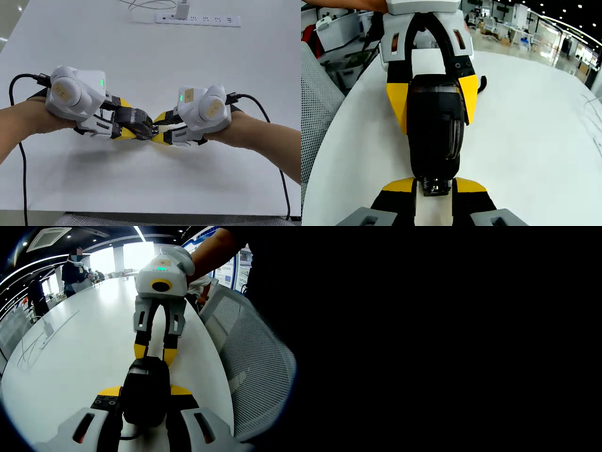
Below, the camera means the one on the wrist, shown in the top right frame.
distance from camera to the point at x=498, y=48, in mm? 2998 mm.
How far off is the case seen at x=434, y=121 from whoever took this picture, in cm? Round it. Close to 10 cm.
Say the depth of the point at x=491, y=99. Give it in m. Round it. Maybe 0.25 m.
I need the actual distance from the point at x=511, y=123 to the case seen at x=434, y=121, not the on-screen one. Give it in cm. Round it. Estimated: 15 cm.
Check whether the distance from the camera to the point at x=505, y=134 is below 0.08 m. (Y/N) N
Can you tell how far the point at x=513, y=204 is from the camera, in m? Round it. About 0.11 m.
